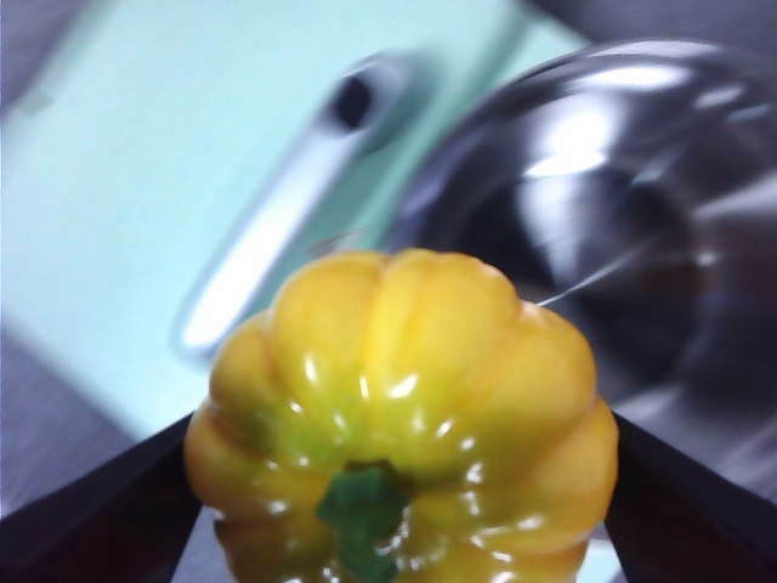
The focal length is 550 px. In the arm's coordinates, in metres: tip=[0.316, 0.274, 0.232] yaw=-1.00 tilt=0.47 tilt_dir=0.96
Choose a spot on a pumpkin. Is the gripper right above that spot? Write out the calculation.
Pumpkin: at (403, 419)
Where the gripper would land: (402, 421)
Gap right in the picture ~ 0.007 m
Gap up in the picture ~ 0.007 m
Picture right, in the arm's axes = (cos(yaw), sin(yaw)) = (cos(-1.00), sin(-1.00)) = (0.540, -0.841)
Picture up, in the arm's axes = (-sin(yaw), cos(yaw)) = (0.841, 0.540)
Move = gap right * picture right + gap up * picture up = 0.007 * (0.540, -0.841) + 0.007 * (0.841, 0.540) = (0.010, -0.002) m
Target = tip + move = (0.316, 0.274) + (0.010, -0.002) = (0.326, 0.272) m
Length of the move = sqrt(0.010**2 + (-0.002)**2) = 0.010 m
Lined up (within 0.02 m)? 0.010 < 0.02, so yes
